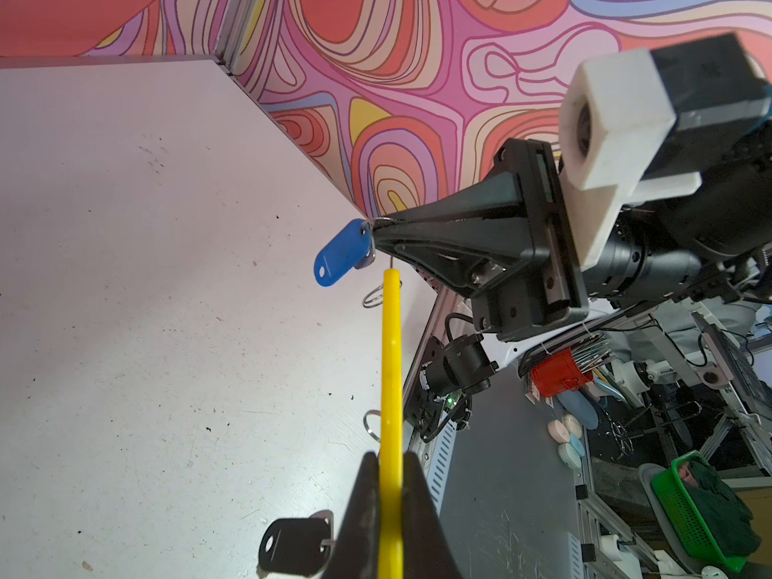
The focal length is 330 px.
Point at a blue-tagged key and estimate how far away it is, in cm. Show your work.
Pixel: (339, 254)
Opposite edges: (318, 284), (371, 230)
Size in pixels = sqrt((371 - 318)^2 + (284 - 230)^2) = 76 px
Actual size: about 4.3 cm
Distance from the camera = focal length * actual size / size in pixels = 330 * 4.3 / 76 = 18.7 cm
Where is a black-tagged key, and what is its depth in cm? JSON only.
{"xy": [293, 548], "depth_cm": 34.3}
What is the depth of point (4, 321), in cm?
31.5
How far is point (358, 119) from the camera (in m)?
0.744
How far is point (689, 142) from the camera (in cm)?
10.4
